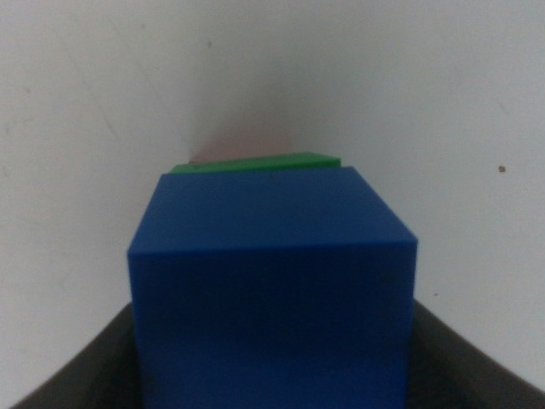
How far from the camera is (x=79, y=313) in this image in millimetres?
241

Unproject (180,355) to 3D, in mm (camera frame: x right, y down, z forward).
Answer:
(-18, 30, 102)

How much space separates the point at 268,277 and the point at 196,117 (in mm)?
144

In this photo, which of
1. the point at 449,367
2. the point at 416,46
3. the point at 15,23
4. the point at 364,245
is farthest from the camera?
the point at 416,46

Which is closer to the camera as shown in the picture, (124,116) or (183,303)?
(183,303)

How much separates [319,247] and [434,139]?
0.533 ft

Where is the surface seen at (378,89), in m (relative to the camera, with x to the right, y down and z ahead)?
(0.048, -0.053, 0.242)

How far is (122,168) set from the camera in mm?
232

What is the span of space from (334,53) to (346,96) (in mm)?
20

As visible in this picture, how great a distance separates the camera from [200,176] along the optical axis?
0.180 metres

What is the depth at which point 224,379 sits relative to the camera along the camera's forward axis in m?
0.104

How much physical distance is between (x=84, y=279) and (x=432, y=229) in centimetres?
16.5

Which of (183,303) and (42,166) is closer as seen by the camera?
(183,303)

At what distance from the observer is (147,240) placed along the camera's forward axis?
109 millimetres

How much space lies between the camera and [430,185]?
0.251m

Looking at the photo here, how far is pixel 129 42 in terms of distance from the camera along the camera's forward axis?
225 mm

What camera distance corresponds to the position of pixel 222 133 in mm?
236
